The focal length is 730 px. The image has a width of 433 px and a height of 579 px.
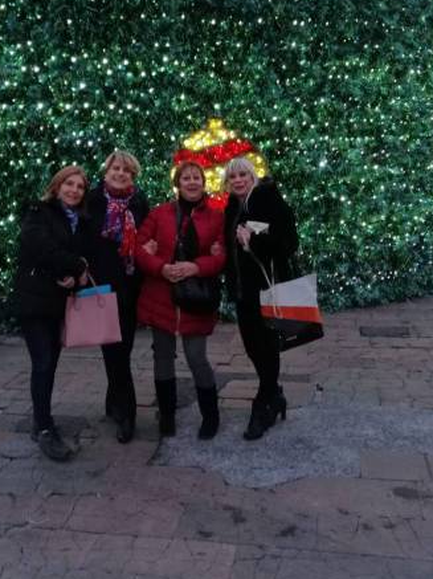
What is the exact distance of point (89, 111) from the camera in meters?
7.16

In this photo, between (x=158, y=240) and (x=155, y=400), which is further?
(x=155, y=400)

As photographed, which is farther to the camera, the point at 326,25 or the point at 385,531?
the point at 326,25

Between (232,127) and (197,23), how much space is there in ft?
3.78

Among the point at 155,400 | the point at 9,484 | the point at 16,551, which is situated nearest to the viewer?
the point at 16,551

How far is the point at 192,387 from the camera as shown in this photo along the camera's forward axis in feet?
18.6

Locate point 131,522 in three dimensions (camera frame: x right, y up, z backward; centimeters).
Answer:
(-41, -111, -360)

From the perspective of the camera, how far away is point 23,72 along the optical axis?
6.99m

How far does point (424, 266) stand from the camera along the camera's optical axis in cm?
873

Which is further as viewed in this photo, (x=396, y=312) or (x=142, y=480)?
(x=396, y=312)

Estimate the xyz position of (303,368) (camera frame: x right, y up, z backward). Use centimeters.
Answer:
(71, -64, -613)

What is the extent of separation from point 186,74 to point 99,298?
3.70 meters

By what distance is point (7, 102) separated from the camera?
279 inches

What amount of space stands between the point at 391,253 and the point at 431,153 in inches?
53.4

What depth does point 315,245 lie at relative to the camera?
7.86 meters

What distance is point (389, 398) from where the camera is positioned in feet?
17.6

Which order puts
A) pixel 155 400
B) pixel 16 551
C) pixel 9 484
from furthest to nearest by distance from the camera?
pixel 155 400
pixel 9 484
pixel 16 551

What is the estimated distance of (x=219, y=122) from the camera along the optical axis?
7.49 meters

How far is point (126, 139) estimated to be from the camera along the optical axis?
23.8 feet

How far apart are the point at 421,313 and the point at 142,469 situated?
4.66 meters

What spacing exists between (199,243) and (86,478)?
4.93 ft

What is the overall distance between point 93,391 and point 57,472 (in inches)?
57.8

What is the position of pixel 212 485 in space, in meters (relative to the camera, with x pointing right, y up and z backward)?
(-0.03, -1.03, -4.00)
